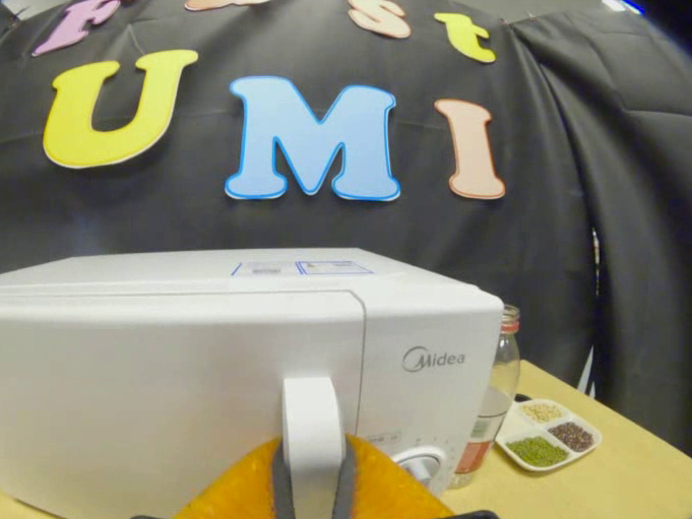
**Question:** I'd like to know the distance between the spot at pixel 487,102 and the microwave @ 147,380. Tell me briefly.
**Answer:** roughly 1090 millimeters

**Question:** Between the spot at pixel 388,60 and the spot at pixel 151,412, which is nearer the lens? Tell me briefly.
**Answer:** The spot at pixel 151,412, by the look of it.

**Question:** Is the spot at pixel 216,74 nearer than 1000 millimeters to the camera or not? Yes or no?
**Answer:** Yes.

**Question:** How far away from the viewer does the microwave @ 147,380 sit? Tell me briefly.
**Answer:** Estimated at 117 millimeters.

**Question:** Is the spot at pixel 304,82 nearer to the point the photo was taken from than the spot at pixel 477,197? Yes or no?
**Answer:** Yes.

